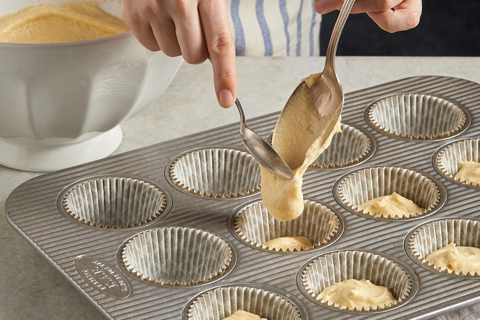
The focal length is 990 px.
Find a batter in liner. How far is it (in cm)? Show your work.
Pixel: (357, 295)
Edges: (319, 294), (394, 298)
Apparent span = √((394 − 319)² + (298 − 294)²) = 75 px
Actual span ≈ 4.5 cm
Distance from the camera = focal length × actual span ÷ apparent span = 990 × 4.5 ÷ 75 = 59.4 cm
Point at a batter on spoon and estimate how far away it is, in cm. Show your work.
Pixel: (299, 144)
Edges: (274, 217), (321, 73)
Apparent span = √((321 − 274)² + (217 − 73)²) = 151 px
Actual span ≈ 9.3 cm
Distance from the camera = focal length × actual span ÷ apparent span = 990 × 9.3 ÷ 151 = 61.0 cm
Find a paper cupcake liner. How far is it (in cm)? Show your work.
Pixel: (177, 256)
Edges: (122, 256), (231, 256)
Apparent span = 231 − 122 = 109 px
Actual span ≈ 7.0 cm
Distance from the camera = focal length × actual span ÷ apparent span = 990 × 7.0 ÷ 109 = 63.6 cm
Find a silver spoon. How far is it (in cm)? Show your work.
Pixel: (262, 148)
Edges: (208, 58), (285, 178)
Apparent span = √((285 − 208)² + (178 − 58)²) = 143 px
Actual span ≈ 8.4 cm
Distance from the camera = focal length × actual span ÷ apparent span = 990 × 8.4 ÷ 143 = 58.2 cm
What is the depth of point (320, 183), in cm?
66.9
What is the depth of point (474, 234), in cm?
63.6
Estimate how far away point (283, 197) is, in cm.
59.7
